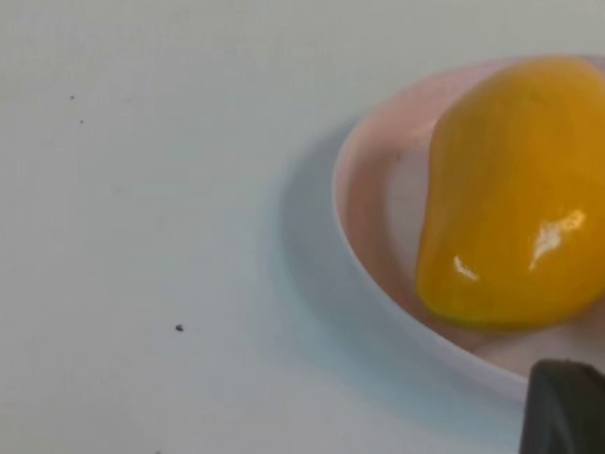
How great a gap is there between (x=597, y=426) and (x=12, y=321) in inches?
9.05

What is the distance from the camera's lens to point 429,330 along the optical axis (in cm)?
25.8

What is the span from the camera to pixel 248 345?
0.278 m

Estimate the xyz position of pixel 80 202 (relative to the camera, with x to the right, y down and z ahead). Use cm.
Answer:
(-8.5, -0.9, 32.9)

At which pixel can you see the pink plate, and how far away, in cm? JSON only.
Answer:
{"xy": [385, 194], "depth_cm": 33.1}

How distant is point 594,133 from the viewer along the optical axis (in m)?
0.269

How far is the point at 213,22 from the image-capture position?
43.4 cm

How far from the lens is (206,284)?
0.298 meters

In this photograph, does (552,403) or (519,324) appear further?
(519,324)

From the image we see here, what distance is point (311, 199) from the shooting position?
0.332m

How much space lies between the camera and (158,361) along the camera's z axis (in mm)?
272

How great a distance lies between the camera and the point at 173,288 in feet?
0.971

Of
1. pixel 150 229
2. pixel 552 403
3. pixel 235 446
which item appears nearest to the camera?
pixel 552 403

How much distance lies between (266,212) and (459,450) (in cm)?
11.9

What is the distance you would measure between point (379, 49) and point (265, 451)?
22.9 cm

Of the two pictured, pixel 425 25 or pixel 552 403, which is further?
pixel 425 25

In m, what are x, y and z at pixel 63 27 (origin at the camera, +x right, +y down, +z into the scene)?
(-0.118, -0.098, 0.429)

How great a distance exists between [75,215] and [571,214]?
0.583 feet
